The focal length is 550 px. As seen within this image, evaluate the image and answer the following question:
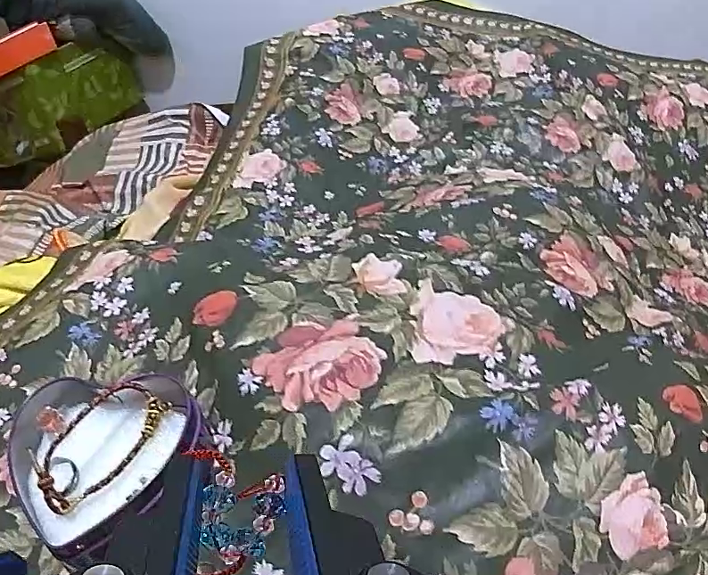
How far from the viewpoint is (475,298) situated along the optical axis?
0.306 m

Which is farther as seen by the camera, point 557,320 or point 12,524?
point 557,320

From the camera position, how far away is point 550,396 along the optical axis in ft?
0.779

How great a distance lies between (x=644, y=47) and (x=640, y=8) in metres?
0.106

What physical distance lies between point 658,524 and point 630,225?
0.377 m

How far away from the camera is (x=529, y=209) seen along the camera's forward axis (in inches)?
16.49

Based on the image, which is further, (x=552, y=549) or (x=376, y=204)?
(x=376, y=204)

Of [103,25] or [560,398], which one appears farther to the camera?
[103,25]

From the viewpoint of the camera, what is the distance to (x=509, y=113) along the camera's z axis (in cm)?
59.5

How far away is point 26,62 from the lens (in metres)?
1.242

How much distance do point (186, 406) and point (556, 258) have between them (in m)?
0.273

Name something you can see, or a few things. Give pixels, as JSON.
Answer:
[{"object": "blue-beaded red-string bracelet", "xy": [234, 522]}]

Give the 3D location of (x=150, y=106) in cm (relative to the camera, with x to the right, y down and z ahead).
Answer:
(-68.9, -65.5, 178.1)

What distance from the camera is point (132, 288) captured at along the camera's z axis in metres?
0.351

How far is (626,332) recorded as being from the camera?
315mm

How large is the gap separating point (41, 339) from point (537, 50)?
2.217 ft

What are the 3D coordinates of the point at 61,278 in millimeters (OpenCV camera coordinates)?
(-235, -11, 403)

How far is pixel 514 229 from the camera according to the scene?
15.62 inches
